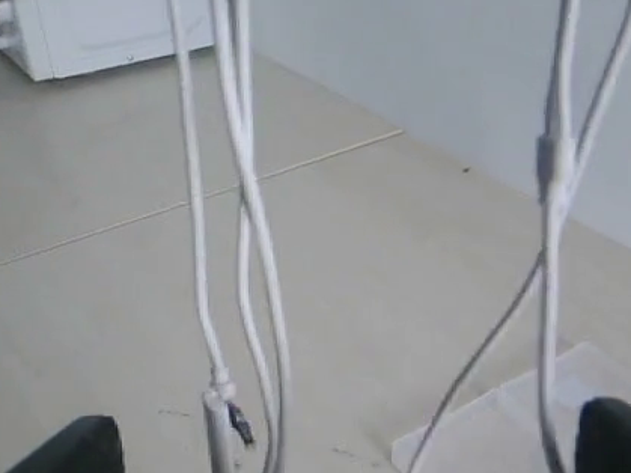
Work out how far point 342,285 is from the camera's viewpoint. Roughly is fine.
=> approx. 65 cm
How far are point 291,122 and the white box at pixel 115,12 from each other? Roughly is fine.
=> approx. 32 cm
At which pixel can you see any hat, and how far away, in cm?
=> not in frame
